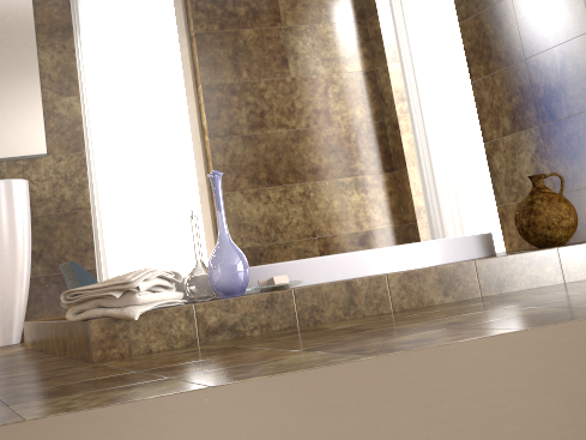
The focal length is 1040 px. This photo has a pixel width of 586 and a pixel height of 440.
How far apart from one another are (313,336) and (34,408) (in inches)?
41.4

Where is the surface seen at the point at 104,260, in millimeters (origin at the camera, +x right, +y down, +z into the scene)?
(-1142, 240, 6422)

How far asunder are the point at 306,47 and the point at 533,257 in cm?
360

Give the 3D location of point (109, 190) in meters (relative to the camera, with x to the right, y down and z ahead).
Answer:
(-1.14, -0.18, 6.48)

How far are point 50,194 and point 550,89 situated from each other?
3.03m

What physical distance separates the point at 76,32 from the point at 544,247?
142 inches

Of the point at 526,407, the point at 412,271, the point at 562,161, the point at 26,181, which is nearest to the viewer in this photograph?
the point at 526,407

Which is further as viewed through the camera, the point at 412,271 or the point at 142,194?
the point at 142,194

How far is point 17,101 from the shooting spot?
637 centimetres

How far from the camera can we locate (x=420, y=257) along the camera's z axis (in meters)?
3.81

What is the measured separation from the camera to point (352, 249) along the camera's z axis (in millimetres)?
7046

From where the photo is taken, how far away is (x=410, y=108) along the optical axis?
673cm

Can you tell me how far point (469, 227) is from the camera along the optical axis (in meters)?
6.31

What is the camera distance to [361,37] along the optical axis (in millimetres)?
7222

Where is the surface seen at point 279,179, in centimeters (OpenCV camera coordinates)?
(-9, -27, 692)

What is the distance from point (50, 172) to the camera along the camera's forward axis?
21.0 feet

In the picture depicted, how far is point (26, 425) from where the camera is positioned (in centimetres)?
181

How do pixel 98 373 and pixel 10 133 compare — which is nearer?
pixel 98 373

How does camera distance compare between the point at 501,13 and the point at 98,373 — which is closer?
the point at 98,373

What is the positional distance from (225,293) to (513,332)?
1405mm

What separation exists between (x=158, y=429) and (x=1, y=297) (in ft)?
15.1

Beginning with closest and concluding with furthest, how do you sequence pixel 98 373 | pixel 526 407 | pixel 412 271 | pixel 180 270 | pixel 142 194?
1. pixel 526 407
2. pixel 98 373
3. pixel 412 271
4. pixel 142 194
5. pixel 180 270

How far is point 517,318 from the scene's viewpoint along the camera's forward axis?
8.34ft
